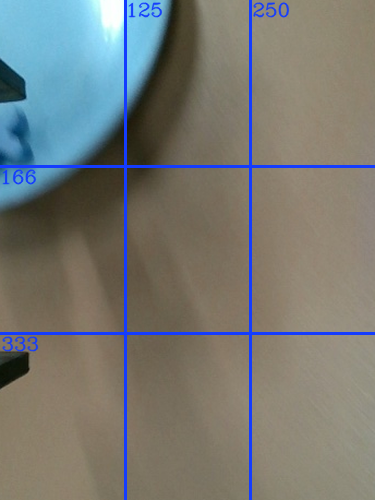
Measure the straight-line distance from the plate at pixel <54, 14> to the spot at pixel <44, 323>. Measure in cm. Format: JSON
{"estimate_cm": 15.3}
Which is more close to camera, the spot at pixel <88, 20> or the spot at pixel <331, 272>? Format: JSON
{"estimate": "spot at pixel <331, 272>"}
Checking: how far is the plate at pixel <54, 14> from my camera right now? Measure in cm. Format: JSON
{"estimate_cm": 21.0}
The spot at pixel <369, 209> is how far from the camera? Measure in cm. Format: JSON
{"estimate_cm": 17.0}
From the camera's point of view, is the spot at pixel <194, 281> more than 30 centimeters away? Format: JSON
{"estimate": false}
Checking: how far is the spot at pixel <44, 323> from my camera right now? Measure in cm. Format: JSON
{"estimate_cm": 20.0}
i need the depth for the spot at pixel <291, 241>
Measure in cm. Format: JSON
{"estimate_cm": 17.6}
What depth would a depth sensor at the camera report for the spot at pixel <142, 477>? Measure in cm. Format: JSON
{"estimate_cm": 18.1}
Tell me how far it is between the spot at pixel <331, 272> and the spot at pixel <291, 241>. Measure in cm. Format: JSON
{"estimate_cm": 2.0}
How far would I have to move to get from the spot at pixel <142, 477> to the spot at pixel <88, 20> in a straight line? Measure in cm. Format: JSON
{"estimate_cm": 21.4}
